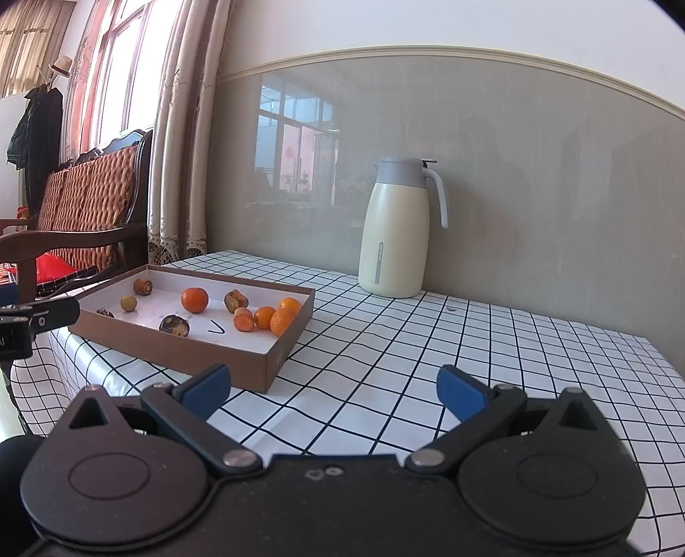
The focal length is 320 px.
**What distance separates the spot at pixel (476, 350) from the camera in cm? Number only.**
42.2

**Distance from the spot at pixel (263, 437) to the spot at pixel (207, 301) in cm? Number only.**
27.3

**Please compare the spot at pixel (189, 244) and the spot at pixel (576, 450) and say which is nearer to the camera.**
spot at pixel (576, 450)

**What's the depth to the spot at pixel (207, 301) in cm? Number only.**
45.8

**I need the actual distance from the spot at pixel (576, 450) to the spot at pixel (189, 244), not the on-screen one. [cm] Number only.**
96.6

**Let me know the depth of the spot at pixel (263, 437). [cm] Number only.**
24.4

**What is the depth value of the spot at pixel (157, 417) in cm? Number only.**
7.0

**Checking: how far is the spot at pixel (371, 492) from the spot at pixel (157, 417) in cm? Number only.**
5.7

